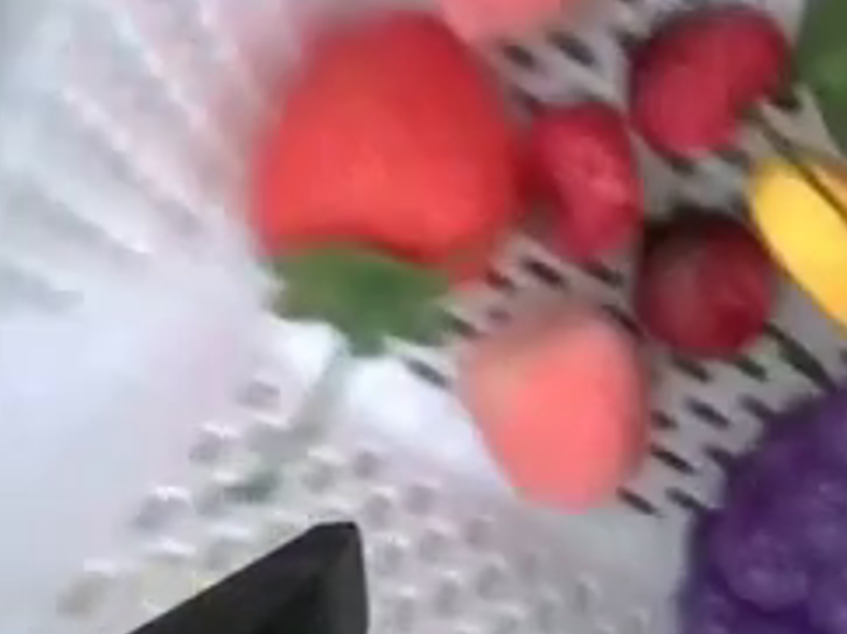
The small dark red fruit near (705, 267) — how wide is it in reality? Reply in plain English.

The true width of the small dark red fruit near (705, 267) is 2.0 cm.

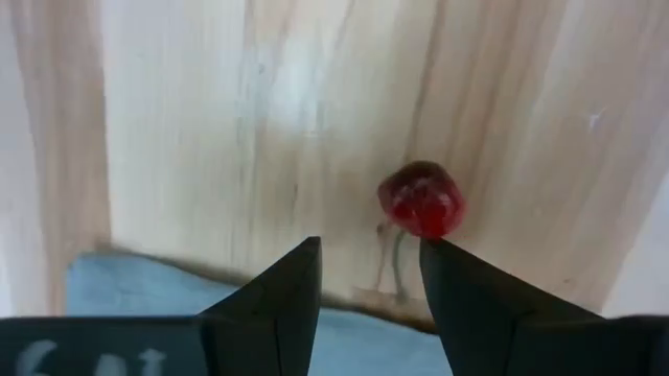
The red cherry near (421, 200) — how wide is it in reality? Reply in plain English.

The true width of the red cherry near (421, 200) is 2.2 cm.

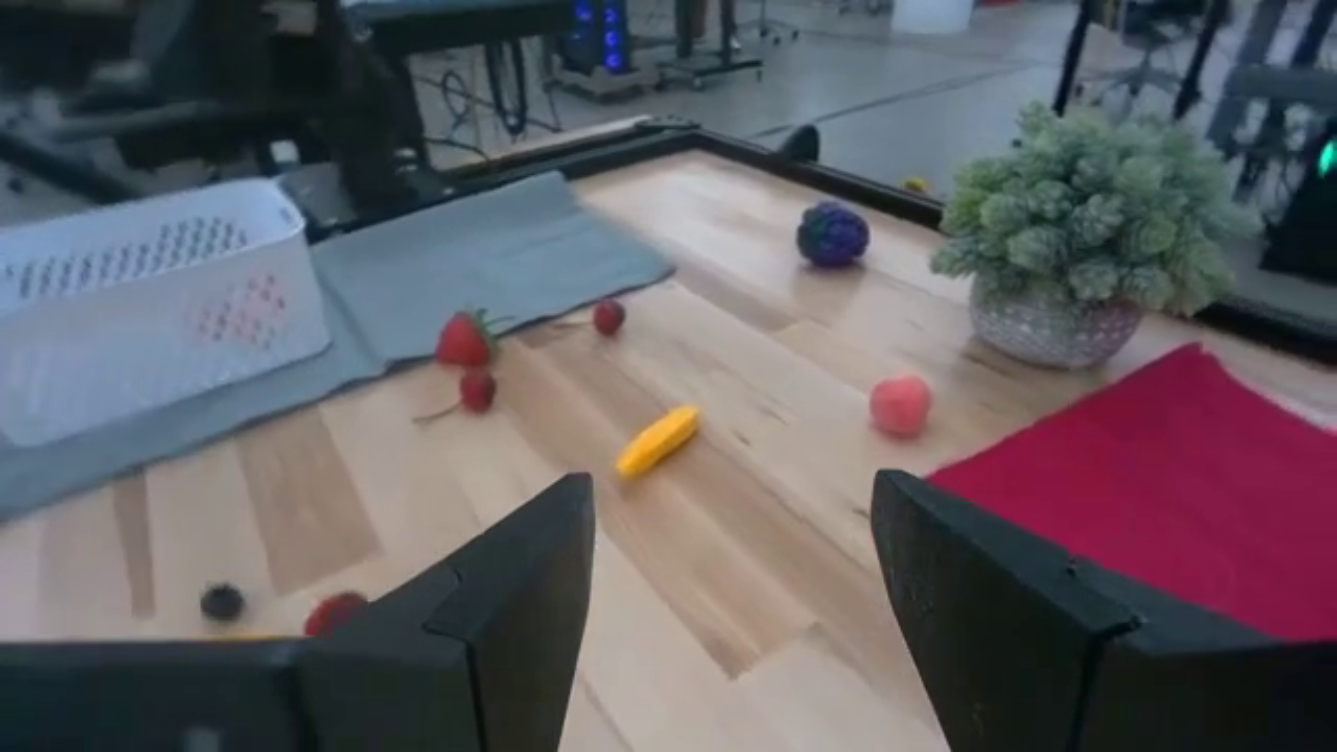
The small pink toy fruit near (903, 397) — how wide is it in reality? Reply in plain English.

The true width of the small pink toy fruit near (903, 397) is 3.1 cm.

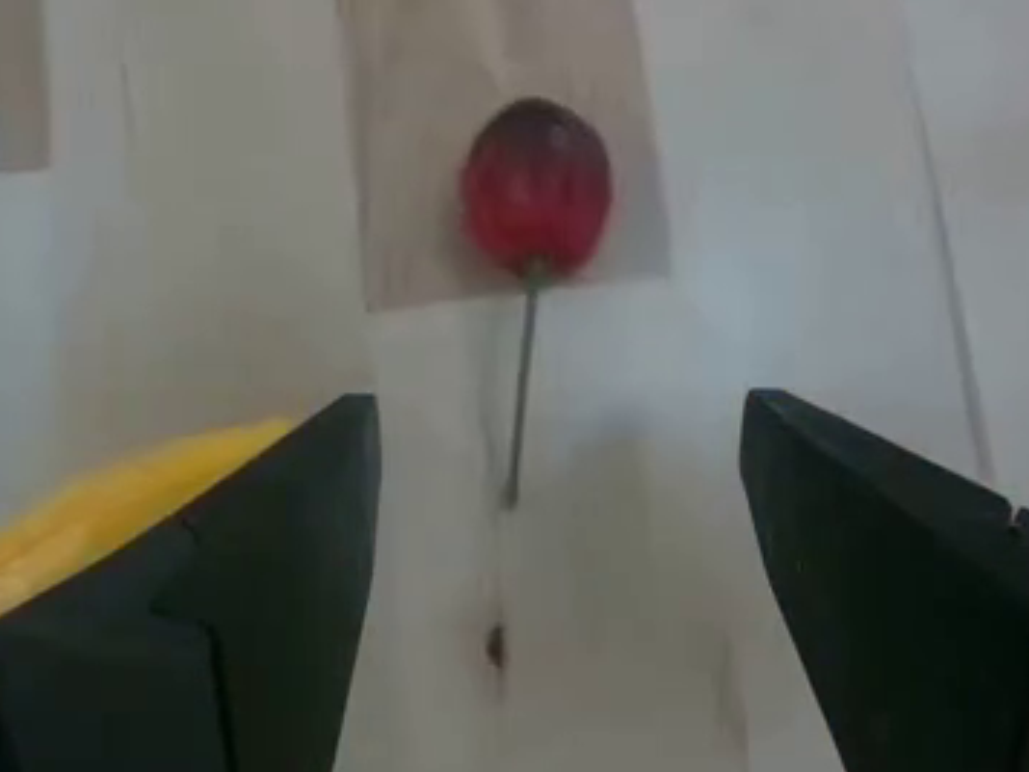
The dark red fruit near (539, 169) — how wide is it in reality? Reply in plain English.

The true width of the dark red fruit near (539, 169) is 2.2 cm.

